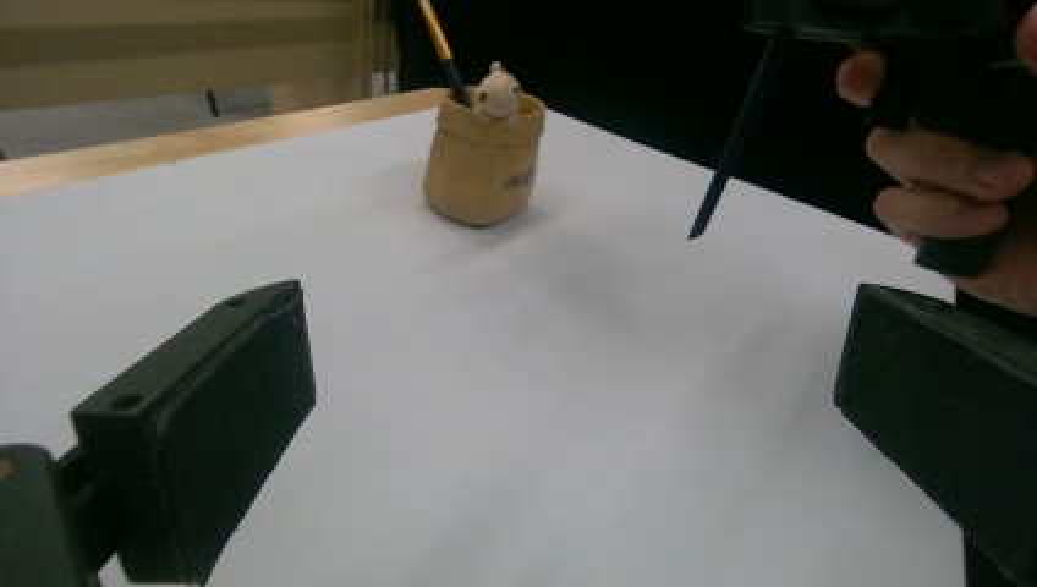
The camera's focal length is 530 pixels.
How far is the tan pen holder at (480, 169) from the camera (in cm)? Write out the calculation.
Physical size ≈ 7.3 cm
Opposite edges: (432, 147), (535, 168)
Size in the image = √((535 − 432)² + (168 − 147)²) = 105 px
Distance = focal length × physical size ÷ size in the image = 530 × 7.3 ÷ 105 = 36.8 cm
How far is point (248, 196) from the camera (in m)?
0.358
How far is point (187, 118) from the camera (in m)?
2.106
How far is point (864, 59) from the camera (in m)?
0.217
